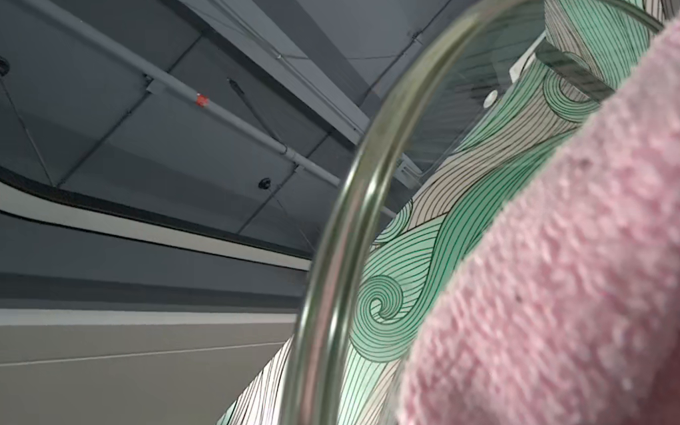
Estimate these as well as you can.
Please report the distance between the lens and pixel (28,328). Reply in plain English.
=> Pixel (28,328) sits about 234.8 cm away.
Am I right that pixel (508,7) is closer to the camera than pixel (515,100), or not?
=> Yes.
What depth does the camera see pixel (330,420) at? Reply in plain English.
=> 9.2 cm, roughly.
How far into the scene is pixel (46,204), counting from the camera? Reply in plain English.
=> I'd estimate 188.0 cm.
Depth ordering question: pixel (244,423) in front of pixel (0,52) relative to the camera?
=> Yes.
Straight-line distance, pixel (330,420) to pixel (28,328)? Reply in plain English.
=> 263.1 cm or so.
